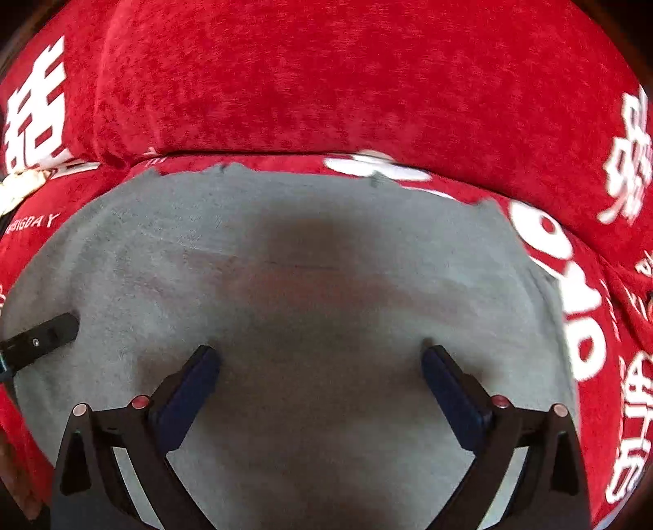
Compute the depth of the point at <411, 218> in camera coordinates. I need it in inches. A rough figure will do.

6 inches.

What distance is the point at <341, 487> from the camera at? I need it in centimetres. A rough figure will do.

8 centimetres.

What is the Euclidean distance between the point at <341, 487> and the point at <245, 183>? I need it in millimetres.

203 millimetres.

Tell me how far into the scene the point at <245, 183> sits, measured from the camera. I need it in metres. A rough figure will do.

0.18 metres.

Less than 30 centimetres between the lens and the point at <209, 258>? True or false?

True.

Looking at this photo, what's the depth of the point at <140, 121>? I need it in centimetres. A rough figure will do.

16 centimetres.

